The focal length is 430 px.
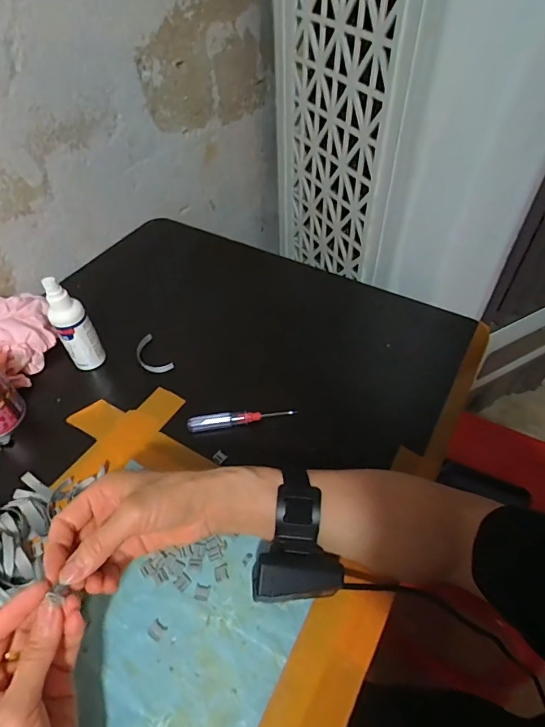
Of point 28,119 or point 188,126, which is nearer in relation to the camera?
point 28,119

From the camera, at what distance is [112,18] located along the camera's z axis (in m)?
0.581

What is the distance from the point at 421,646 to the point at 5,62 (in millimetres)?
884

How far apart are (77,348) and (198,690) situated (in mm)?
371

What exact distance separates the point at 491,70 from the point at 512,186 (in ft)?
0.440

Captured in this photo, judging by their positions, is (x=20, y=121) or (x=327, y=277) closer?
(x=20, y=121)

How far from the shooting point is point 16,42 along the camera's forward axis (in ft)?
1.631

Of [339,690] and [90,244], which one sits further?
[90,244]

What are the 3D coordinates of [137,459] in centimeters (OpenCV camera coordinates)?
(-14.5, 10.2, 45.6)

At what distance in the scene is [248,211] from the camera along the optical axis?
104.6cm

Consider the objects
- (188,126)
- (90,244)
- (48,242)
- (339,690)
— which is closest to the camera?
(339,690)

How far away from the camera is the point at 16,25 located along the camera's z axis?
0.490 metres

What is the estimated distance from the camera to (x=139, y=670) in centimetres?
33.5

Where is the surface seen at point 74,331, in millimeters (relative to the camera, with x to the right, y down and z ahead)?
(-230, -38, 494)

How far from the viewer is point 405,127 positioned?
0.575 meters

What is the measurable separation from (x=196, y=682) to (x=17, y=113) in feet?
2.082

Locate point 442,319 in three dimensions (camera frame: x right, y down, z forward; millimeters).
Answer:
(240, -62, 600)

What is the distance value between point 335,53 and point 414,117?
195 mm

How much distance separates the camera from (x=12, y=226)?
574mm

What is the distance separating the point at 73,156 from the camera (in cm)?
61.2

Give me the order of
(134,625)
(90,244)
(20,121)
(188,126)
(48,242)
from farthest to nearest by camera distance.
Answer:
1. (188,126)
2. (90,244)
3. (48,242)
4. (20,121)
5. (134,625)

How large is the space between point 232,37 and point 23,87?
42.3 centimetres

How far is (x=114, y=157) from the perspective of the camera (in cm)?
67.0
